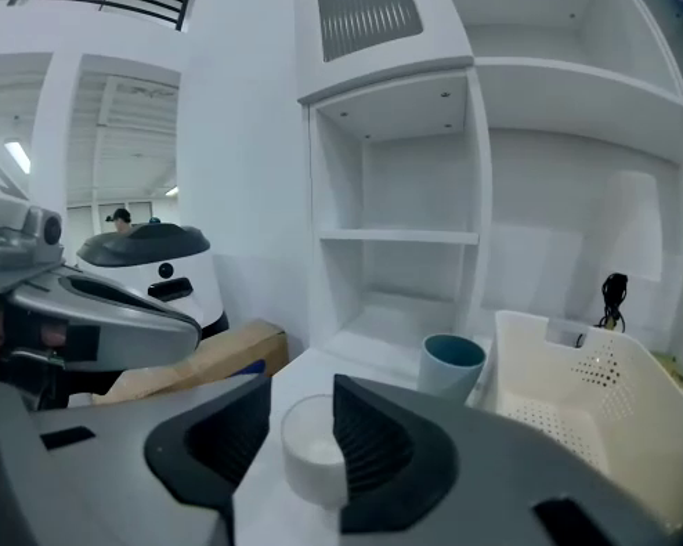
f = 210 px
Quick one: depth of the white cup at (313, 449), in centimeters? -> Its depth is about 14.1 centimeters.
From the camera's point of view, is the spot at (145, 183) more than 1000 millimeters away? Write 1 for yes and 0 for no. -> 1
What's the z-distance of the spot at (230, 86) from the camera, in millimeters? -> The depth is 726 millimeters.
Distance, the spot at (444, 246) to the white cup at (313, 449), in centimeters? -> approx 50.8 centimeters
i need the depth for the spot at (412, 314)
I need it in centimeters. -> 56.2 centimeters or so.
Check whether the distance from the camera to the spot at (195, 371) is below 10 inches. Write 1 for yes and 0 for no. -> 0
